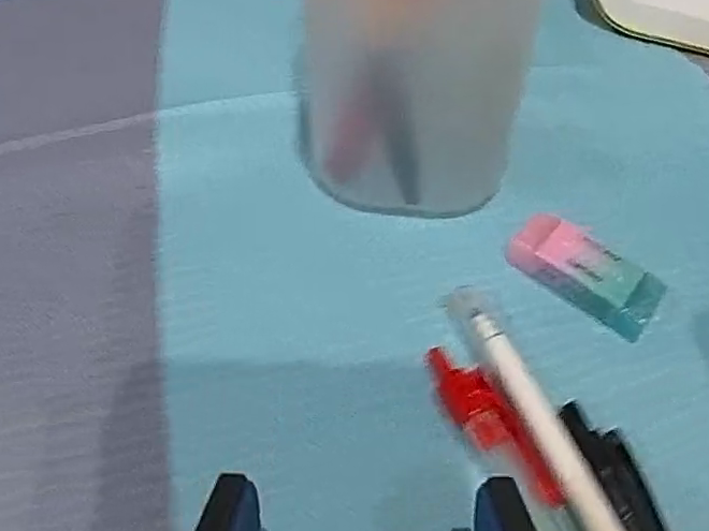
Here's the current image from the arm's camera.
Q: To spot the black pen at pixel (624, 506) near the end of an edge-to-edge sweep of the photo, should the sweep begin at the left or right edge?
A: left
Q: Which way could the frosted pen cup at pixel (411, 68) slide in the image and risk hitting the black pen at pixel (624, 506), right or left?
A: right
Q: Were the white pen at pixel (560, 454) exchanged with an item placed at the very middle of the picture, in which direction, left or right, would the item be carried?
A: right
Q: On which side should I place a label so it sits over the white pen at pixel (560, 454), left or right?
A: right
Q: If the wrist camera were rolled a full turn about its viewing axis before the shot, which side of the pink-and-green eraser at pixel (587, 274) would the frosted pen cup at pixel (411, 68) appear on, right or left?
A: left
